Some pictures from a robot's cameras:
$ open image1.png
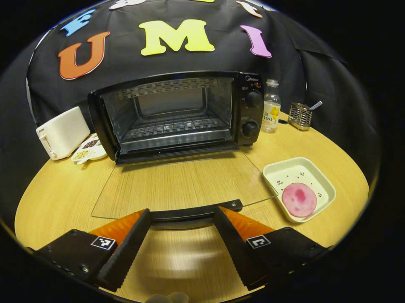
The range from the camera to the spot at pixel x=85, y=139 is 15.7 inches.
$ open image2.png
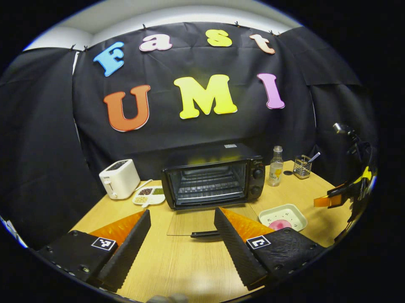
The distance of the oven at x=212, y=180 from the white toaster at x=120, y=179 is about 15.7 inches.
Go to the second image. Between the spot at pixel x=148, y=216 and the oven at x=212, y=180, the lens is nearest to the spot at pixel x=148, y=216.
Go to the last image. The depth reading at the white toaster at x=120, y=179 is 19.3 inches.
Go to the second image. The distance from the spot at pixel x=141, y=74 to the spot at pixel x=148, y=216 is 33.7 inches.
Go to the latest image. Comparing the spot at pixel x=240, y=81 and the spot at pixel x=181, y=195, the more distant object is the spot at pixel x=240, y=81.
